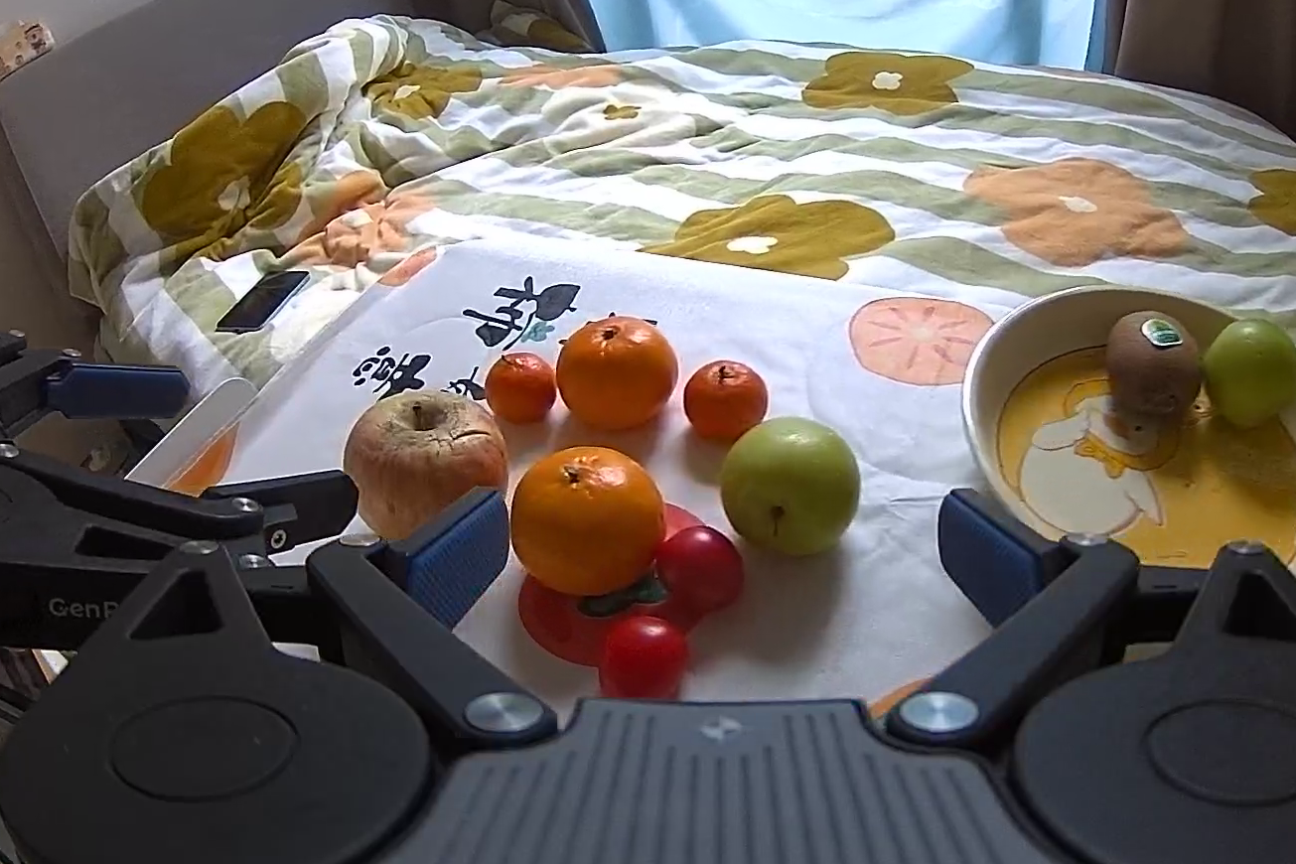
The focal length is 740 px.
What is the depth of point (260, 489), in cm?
15.4
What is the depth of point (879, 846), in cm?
4.2
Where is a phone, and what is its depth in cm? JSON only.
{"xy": [274, 288], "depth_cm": 87.0}
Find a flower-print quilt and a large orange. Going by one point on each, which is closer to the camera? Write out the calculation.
Flower-print quilt: pixel (992, 189), depth ≈ 88.0 cm
Large orange: pixel (584, 511), depth ≈ 26.3 cm
Compare the depths: 26.3 < 88.0
Answer: large orange
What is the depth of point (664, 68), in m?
1.295
